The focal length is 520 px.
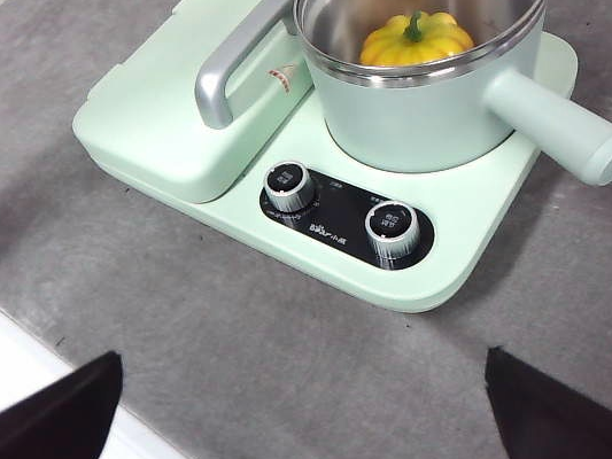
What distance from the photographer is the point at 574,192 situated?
0.388 meters

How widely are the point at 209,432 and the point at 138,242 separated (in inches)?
7.55

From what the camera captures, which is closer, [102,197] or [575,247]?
[575,247]

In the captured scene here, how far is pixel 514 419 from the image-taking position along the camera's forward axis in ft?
0.344

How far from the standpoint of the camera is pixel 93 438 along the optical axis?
0.353ft

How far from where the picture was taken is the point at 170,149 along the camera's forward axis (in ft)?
1.296

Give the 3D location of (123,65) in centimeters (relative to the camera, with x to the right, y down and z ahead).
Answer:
(-16.8, -15.0, 48.0)

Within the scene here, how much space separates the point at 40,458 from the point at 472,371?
0.294 metres

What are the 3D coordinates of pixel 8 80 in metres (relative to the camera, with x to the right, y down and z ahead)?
(-0.384, -0.192, 0.675)

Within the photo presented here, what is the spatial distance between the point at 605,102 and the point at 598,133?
0.640 feet

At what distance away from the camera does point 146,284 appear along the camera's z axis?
44.1cm

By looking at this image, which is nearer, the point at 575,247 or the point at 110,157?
the point at 575,247

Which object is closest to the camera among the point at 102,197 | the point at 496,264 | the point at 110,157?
the point at 496,264

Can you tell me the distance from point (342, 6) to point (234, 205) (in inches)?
6.50

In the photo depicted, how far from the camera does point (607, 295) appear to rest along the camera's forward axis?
34.1 centimetres

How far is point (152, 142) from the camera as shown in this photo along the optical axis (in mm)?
405

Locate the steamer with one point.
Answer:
[418, 124]

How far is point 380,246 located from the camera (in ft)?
1.067
